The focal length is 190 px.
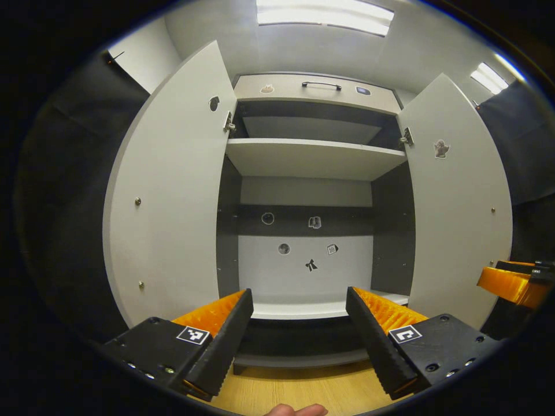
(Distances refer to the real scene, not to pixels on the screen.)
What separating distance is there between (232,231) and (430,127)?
1.935 feet

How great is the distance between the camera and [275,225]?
599 mm

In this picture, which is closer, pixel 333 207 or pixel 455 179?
pixel 455 179

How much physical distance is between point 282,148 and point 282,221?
29.5 centimetres

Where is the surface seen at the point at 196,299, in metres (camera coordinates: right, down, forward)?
(-0.136, 0.162, 0.243)

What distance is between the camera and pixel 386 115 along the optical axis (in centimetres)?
37.6

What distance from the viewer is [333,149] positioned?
0.37 metres

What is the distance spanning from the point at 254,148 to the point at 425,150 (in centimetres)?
37.4

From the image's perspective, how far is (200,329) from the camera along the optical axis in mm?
78

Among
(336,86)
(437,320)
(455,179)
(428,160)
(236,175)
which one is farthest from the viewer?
(236,175)

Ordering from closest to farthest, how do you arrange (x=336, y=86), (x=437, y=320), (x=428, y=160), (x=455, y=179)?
(x=437, y=320) < (x=455, y=179) < (x=428, y=160) < (x=336, y=86)

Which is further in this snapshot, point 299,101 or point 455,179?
point 299,101

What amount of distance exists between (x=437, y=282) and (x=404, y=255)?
150mm

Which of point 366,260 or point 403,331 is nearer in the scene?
point 403,331

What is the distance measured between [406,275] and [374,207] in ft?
0.97

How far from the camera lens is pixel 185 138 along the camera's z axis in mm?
217

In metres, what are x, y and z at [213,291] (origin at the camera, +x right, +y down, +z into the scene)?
(-0.129, 0.180, 0.310)

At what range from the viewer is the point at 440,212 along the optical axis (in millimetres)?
247

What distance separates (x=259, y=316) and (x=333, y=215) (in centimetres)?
42.8

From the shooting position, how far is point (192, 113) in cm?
21.5

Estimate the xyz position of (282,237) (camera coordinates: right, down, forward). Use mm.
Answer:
(17, 108, 594)

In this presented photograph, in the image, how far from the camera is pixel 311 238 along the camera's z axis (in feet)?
1.94

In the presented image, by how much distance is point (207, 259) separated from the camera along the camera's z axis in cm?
30.4
